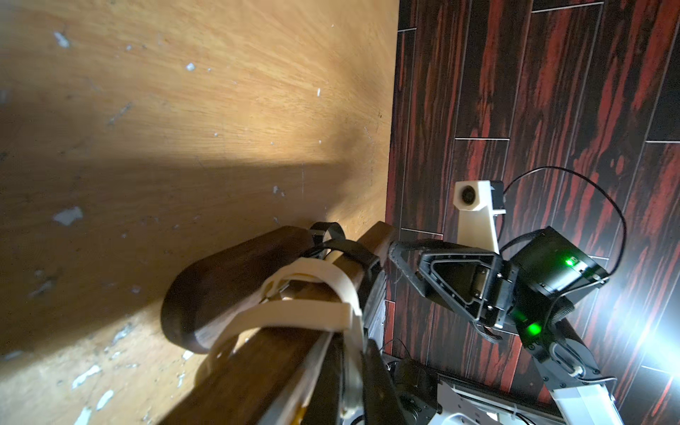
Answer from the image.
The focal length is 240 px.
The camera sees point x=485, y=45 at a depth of 51.2 centimeters.
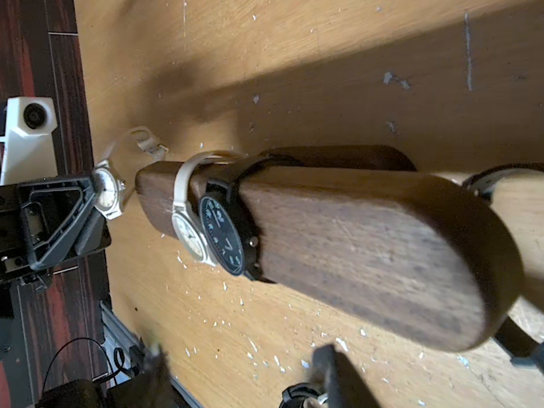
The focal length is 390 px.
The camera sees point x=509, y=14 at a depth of 15.7 centimeters.
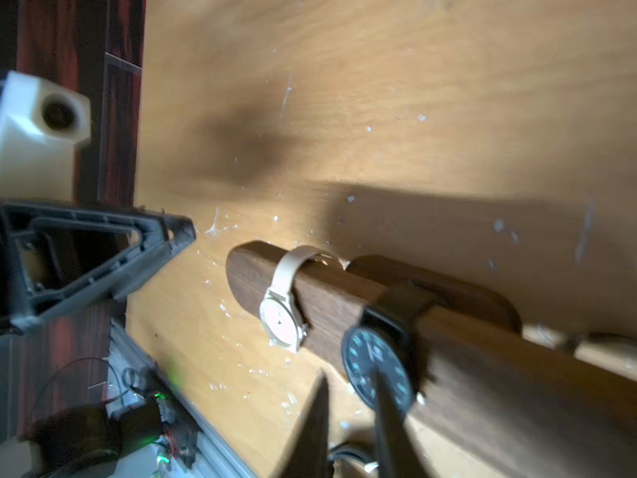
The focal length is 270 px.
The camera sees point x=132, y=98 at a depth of 62.5 centimeters.
